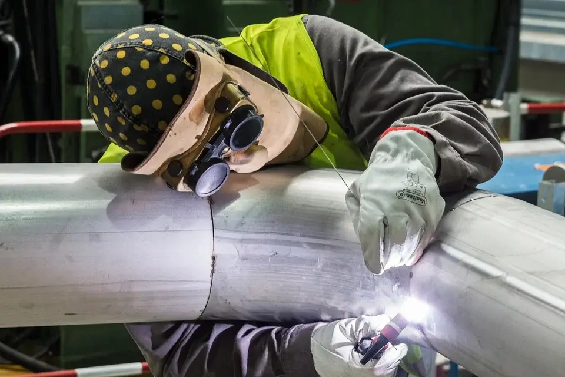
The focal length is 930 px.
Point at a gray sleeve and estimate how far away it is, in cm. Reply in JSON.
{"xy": [403, 103], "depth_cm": 152.2}
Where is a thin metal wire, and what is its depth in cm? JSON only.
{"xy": [291, 106], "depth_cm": 151.1}
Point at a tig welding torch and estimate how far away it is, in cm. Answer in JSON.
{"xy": [390, 331], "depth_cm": 131.2}
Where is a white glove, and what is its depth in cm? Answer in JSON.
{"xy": [396, 201], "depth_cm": 126.6}
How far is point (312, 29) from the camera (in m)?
1.668
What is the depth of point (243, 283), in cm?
144.2
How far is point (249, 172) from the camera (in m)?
1.518
